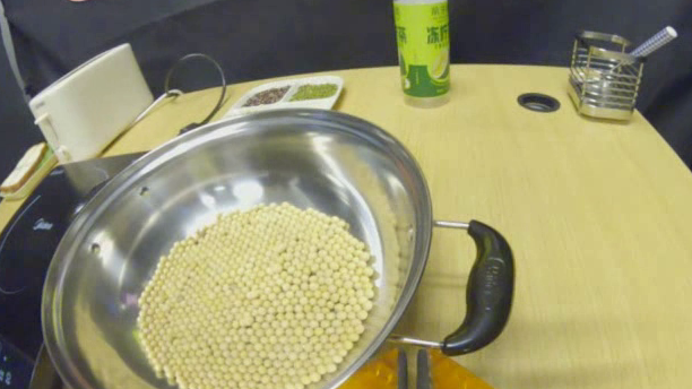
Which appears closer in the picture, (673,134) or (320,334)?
(320,334)

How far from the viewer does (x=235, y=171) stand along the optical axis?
1.054ft

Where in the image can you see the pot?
(241, 271)

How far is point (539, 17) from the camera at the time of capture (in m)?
0.561

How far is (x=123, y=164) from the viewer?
37.1 centimetres

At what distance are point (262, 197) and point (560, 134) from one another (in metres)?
0.321

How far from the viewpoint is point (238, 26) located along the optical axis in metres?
0.682

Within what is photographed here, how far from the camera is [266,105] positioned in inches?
19.48

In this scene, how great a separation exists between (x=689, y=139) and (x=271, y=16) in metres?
1.034

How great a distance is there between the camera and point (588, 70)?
335 millimetres

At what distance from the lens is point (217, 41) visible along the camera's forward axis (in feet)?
2.321

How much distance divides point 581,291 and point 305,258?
0.194 m

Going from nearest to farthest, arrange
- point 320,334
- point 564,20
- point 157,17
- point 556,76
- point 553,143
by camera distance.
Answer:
point 320,334, point 553,143, point 556,76, point 564,20, point 157,17

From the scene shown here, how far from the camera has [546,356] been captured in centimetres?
16.8

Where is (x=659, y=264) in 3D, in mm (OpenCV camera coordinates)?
(230, 56, 191)

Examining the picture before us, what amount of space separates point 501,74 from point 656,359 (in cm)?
49.9

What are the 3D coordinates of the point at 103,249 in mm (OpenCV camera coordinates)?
(-217, 49, 266)
